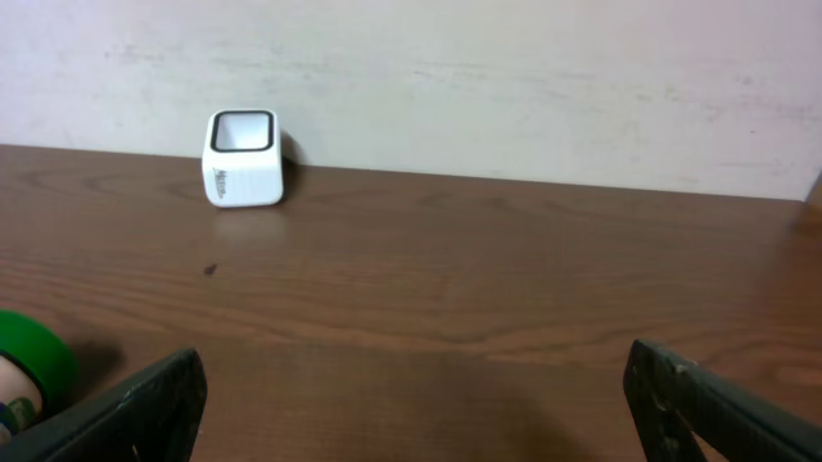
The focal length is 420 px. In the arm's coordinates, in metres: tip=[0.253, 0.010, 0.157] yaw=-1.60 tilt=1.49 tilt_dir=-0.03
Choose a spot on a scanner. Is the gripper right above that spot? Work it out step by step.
Scanner: pixel (244, 158)
Spot straight below the gripper: below the image
Error right in the image ≈ -0.185 m
Error up in the image ≈ 0.390 m
Image right, in the arm's axes = (cos(yaw), sin(yaw)) = (cos(-1.60), sin(-1.60)) = (-0.029, -1.000)
Image up, in the arm's axes = (-sin(yaw), cos(yaw)) = (1.000, -0.029)
Move = error right · image right + error up · image up = -0.185 · (-0.029, -1.000) + 0.390 · (1.000, -0.029) = (0.395, 0.174) m
Goal = tip + move = (0.253, 0.010) + (0.395, 0.174) = (0.648, 0.184) m
Length of the move = √(0.395² + 0.174²) = 0.432 m
Lined up (within 0.02 m)? 0.432 ≥ 0.02, so no
